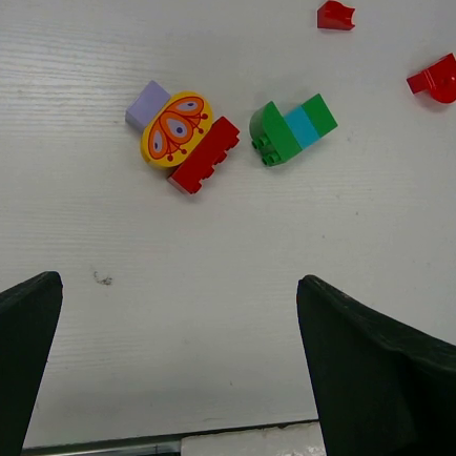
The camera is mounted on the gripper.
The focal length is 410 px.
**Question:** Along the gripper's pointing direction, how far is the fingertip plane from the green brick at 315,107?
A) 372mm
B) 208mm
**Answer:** B

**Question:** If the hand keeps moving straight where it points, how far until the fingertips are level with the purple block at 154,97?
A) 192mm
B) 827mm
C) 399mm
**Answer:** A

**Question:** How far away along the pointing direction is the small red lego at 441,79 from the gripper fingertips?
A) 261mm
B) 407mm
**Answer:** A

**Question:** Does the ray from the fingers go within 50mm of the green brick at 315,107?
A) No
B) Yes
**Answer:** A

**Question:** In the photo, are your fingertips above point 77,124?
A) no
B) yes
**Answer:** A

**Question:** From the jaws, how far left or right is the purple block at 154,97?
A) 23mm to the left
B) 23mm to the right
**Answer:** A

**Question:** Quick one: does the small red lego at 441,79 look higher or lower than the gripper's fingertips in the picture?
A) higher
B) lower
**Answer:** A

